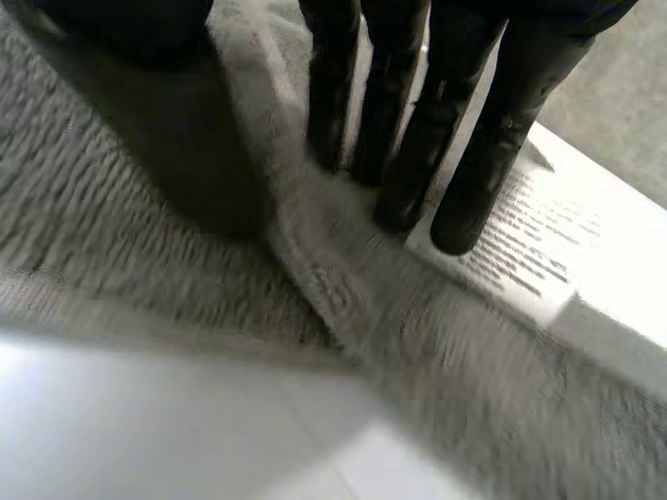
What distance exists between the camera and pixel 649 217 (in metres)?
0.407

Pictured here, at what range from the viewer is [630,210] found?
15.28 inches

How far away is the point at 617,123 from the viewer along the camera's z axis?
486 mm

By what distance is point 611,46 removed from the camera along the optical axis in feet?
1.562

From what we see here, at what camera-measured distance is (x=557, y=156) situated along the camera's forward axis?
44.3 centimetres

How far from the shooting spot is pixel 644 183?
0.480 metres

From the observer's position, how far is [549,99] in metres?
0.531

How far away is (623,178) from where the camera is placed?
492mm
